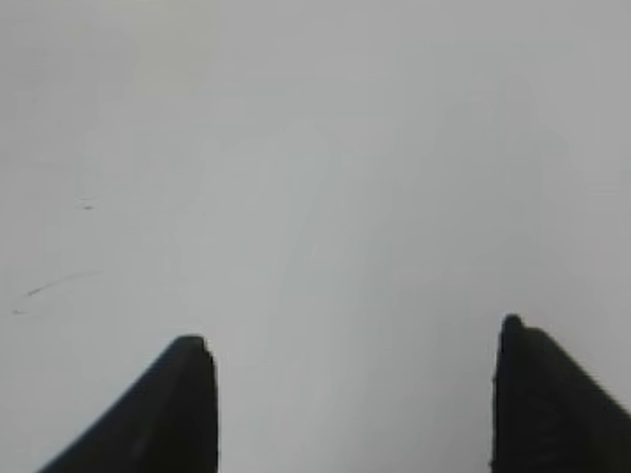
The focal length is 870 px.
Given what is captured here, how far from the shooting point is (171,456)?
0.307 ft

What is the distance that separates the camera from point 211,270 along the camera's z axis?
1.270 feet

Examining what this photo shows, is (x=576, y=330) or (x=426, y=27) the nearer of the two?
(x=576, y=330)

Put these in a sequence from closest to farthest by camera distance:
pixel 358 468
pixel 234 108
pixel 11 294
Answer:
pixel 358 468
pixel 11 294
pixel 234 108

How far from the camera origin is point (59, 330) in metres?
0.376

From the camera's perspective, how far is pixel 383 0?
474 mm

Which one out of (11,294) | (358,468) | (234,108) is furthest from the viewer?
(234,108)

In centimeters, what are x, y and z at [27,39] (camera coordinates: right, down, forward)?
(-15.2, -10.4, 46.9)

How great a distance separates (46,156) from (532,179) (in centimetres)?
23.2

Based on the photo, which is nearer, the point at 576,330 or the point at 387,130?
the point at 576,330

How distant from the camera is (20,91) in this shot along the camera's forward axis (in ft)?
1.474

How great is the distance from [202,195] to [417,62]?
133 millimetres

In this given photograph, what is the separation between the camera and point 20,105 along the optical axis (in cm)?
44.4

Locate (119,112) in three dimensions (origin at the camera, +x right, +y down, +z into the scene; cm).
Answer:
(-9.7, -6.2, 43.8)

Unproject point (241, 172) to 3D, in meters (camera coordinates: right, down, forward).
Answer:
(-0.035, -0.030, 0.415)

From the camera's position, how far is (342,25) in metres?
0.464

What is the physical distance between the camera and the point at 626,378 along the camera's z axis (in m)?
0.350

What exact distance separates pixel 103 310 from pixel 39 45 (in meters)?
0.168

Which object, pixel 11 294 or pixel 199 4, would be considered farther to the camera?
pixel 199 4

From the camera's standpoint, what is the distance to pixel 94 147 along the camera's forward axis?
427 mm

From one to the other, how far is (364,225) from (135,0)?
0.194 metres

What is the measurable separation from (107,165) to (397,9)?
176 millimetres

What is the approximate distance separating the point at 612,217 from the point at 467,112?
0.289 feet
